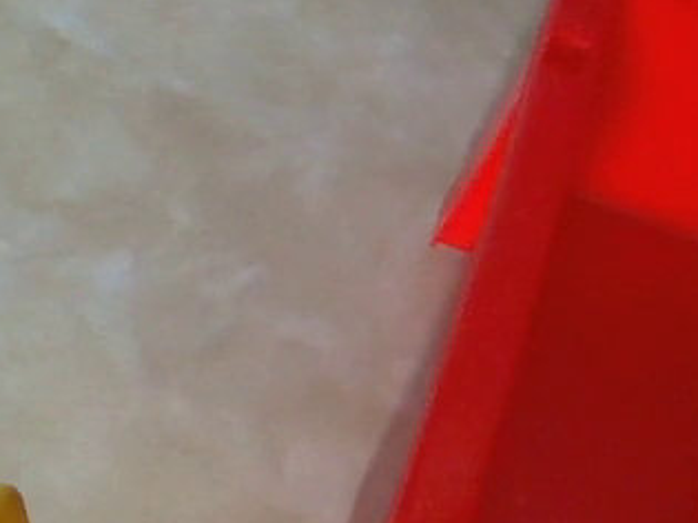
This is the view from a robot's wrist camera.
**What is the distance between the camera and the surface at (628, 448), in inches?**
8.0 inches.

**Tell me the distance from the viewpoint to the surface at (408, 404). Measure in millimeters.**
201 millimeters.

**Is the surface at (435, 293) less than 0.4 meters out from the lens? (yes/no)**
Yes.

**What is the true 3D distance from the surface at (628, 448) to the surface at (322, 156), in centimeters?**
10.2 centimeters.

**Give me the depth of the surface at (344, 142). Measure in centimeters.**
22.4 centimeters.

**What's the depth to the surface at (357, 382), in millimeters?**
201 millimeters.

